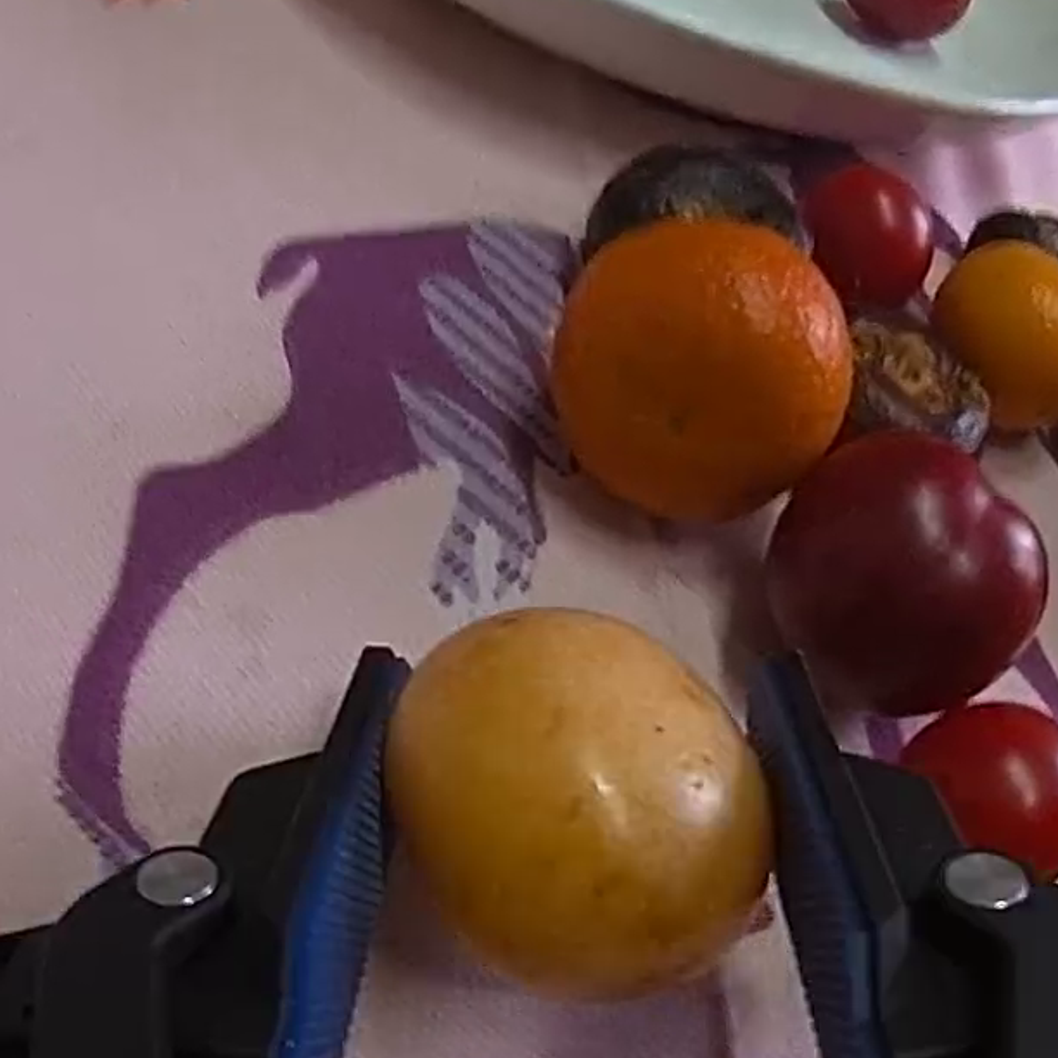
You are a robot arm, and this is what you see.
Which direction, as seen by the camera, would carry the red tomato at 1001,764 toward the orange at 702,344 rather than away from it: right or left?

left

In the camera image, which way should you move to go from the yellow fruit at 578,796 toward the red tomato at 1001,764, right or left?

right

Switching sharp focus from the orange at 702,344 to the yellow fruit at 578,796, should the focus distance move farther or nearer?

nearer

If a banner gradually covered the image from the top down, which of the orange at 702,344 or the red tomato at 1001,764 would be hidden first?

the orange

